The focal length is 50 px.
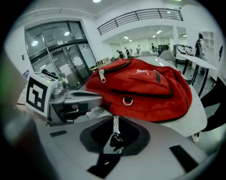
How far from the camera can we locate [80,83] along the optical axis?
2.686m

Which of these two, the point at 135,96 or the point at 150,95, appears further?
the point at 135,96

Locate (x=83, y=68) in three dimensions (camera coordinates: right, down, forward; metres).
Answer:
(-1.864, -1.246, 2.751)

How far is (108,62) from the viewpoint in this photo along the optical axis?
2.606 metres

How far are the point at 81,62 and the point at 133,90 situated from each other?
355.2 centimetres

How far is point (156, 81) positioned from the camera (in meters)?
0.144

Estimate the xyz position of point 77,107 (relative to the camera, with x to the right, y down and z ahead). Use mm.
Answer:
(-82, 40, 101)

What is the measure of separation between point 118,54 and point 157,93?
6.133 metres

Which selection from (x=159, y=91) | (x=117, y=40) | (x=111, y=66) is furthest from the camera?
(x=117, y=40)

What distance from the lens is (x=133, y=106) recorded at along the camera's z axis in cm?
16.0

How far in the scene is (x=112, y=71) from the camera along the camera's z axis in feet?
0.559

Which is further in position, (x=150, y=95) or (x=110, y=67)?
(x=110, y=67)

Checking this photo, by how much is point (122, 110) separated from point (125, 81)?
0.300 ft

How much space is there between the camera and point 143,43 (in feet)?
11.326

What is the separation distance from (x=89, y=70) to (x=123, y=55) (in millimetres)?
3723

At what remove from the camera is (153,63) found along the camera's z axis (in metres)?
0.440
